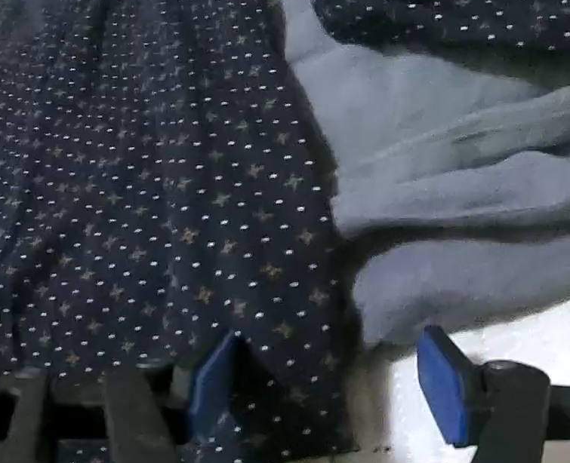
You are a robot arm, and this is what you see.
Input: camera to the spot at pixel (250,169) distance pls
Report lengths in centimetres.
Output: It's roughly 19.6 cm from the lens.
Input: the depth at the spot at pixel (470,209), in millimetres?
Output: 164 mm.
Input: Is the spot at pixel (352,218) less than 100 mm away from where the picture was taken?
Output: nope
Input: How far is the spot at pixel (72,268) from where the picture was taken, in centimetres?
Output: Around 21.5 cm.
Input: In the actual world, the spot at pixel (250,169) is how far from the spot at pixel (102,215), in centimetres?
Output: Close to 6.8 cm.
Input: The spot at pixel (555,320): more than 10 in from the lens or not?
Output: nope
